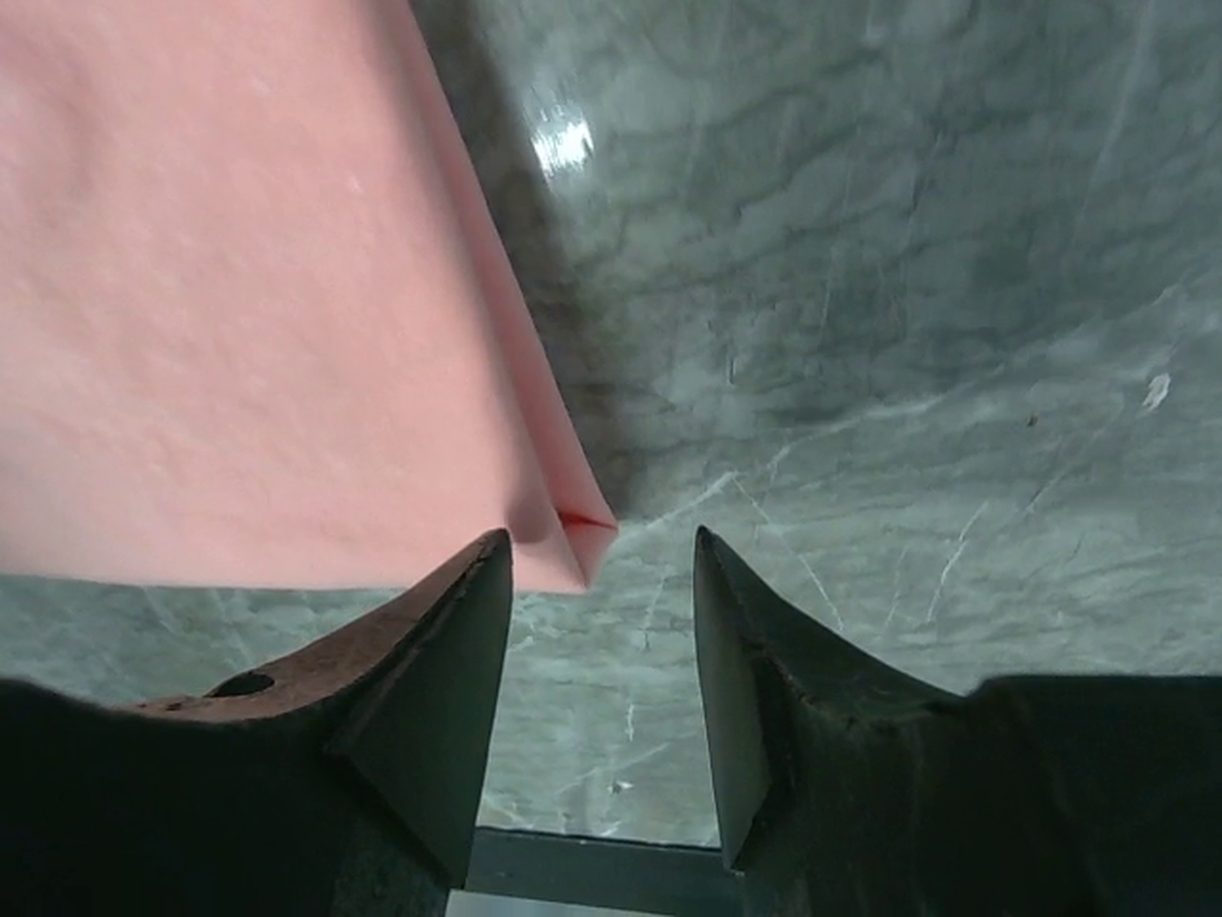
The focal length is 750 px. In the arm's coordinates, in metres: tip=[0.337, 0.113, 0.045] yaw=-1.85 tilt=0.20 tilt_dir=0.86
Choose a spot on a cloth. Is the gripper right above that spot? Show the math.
Cloth: pixel (277, 377)
Where the gripper would land: (629, 437)
Offset right in the picture ≈ -0.066 m
Offset up in the picture ≈ 0.026 m
Picture right, in the arm's axes = (cos(yaw), sin(yaw)) = (cos(-1.85), sin(-1.85)) = (-0.276, -0.961)
Picture up, in the arm's axes = (-sin(yaw), cos(yaw)) = (0.961, -0.276)
Move = offset right * picture right + offset up * picture up = -0.066 * (-0.276, -0.961) + 0.026 * (0.961, -0.276) = (0.043, 0.056) m
Goal = tip + move = (0.337, 0.113) + (0.043, 0.056) = (0.380, 0.169) m
Distance to move = sqrt(0.043^2 + 0.056^2) = 0.071 m
Lined up (within 0.02 m)? 0.071 >= 0.02, so no
